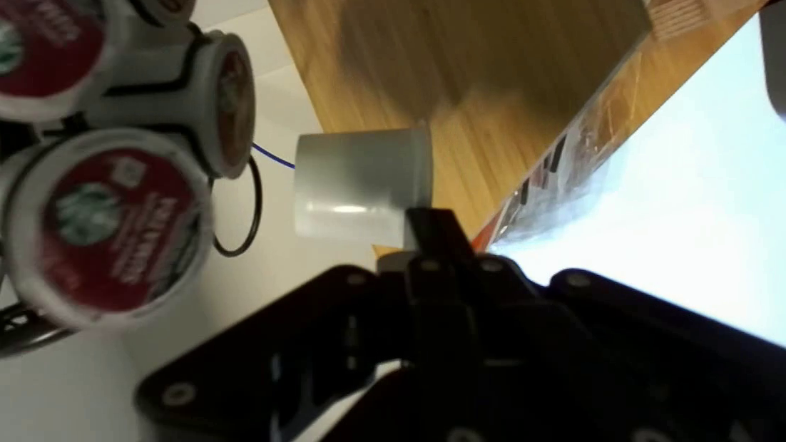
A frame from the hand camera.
- How wide does the hand have to open to take the cup?
- 0.048 m
- need distance the cup at pixel x=358, y=185 to the wooden stand at pixel x=371, y=21
- 0.114 m
- Distance of the cup from the lens?
- 0.177 m
